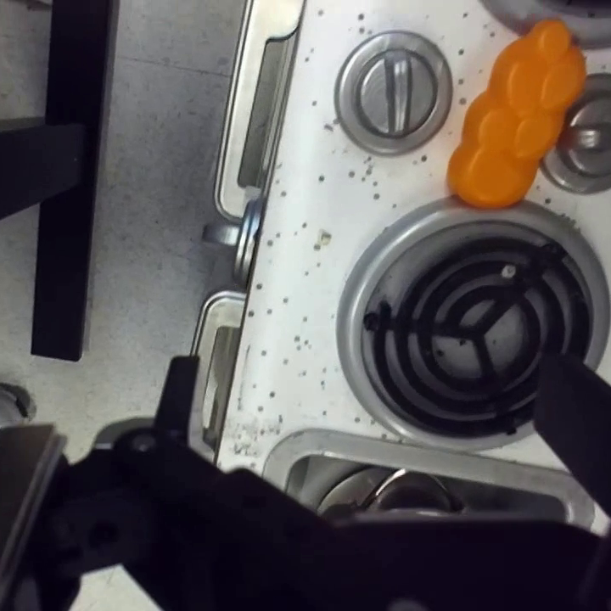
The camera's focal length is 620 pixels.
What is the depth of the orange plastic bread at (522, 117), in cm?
28.5
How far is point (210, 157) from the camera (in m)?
0.88
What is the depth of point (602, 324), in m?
0.32
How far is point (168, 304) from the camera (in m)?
0.95
